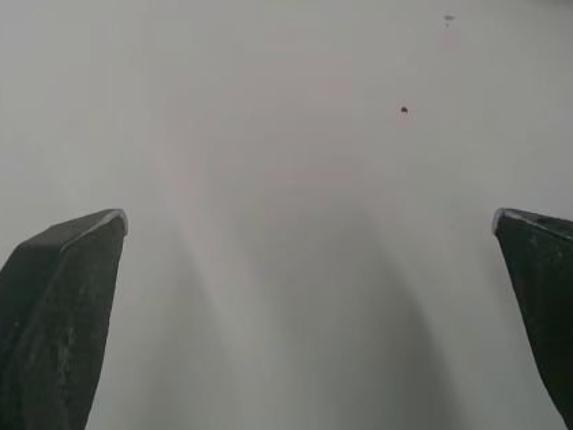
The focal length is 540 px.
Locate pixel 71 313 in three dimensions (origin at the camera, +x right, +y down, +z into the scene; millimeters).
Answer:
(-30, 14, 74)

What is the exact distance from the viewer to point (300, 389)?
11.7 cm

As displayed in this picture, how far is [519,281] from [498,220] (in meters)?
0.015

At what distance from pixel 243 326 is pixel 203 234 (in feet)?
0.079

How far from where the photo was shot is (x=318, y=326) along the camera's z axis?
0.123 meters

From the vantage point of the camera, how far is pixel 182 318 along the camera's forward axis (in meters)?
0.122

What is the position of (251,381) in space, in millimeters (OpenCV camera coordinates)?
(-8, 36, 118)

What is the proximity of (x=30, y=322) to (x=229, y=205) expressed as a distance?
7.4 centimetres

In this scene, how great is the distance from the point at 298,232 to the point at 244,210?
0.014m

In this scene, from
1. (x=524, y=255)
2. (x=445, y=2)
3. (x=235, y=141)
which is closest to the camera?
(x=524, y=255)

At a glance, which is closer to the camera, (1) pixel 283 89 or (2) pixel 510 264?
(2) pixel 510 264

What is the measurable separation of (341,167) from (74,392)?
8.5 cm

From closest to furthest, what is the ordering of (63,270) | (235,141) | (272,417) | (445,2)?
(63,270), (272,417), (235,141), (445,2)

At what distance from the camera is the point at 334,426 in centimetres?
11.4

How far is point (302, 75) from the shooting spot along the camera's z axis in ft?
0.492

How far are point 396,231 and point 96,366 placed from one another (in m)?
0.076

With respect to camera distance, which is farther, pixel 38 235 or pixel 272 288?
pixel 272 288

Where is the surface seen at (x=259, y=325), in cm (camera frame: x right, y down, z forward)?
(-0.6, 2.5, 12.3)

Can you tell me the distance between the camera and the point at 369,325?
122 mm

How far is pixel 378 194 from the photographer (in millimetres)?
135

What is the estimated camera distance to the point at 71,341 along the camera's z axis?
0.243 feet

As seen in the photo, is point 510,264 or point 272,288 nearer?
point 510,264

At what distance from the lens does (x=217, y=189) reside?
0.135 m
